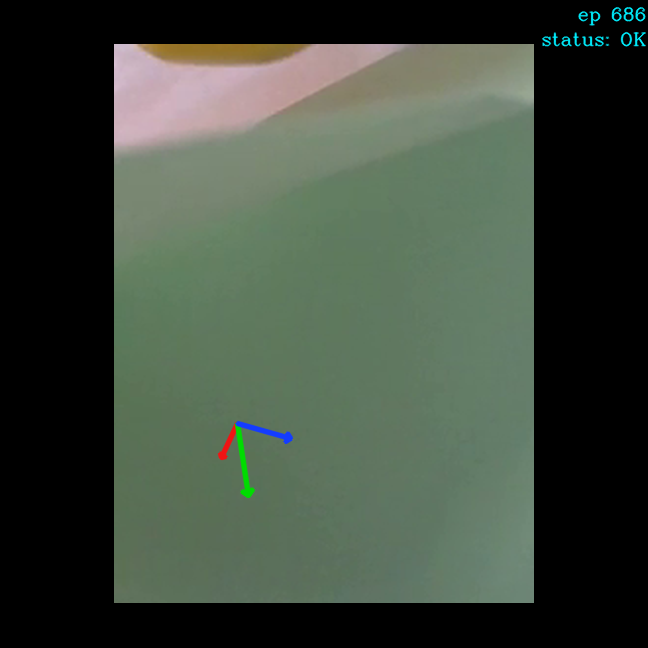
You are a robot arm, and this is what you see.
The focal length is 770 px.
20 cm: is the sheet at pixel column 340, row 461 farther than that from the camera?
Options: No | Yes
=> No
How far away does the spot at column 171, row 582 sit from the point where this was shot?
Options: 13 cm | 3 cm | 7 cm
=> 7 cm
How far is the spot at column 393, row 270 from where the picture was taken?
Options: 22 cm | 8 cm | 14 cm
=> 8 cm
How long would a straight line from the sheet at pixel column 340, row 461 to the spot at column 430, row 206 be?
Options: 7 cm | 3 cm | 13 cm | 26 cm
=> 3 cm
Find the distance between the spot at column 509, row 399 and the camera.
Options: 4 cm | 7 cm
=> 7 cm
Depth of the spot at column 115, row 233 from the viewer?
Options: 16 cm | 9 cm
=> 9 cm
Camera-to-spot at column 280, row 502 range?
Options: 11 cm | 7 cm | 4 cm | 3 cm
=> 7 cm
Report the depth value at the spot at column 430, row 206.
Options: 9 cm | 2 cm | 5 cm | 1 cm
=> 9 cm
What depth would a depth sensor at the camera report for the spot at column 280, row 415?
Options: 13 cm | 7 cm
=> 7 cm
